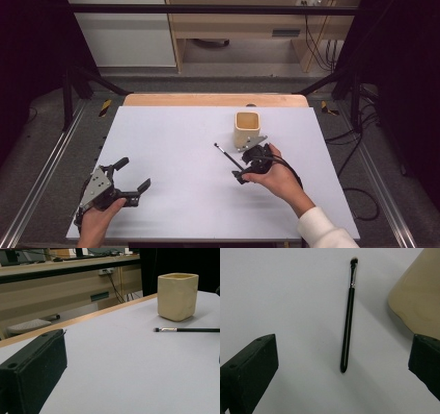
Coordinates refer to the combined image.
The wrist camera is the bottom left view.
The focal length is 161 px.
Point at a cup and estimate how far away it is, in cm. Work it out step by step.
Pixel: (177, 296)
Opposite edges: (157, 295), (196, 298)
Apparent size = √((196 − 157)² + (298 − 295)²) = 39 px
True size ≈ 9.9 cm
Distance from the camera = focal length × true size ÷ apparent size = 161 × 9.9 ÷ 39 = 40.9 cm
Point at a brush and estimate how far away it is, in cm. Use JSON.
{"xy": [189, 331], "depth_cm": 36.5}
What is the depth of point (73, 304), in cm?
154.4
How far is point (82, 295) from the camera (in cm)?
156.0
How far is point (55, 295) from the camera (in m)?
1.408
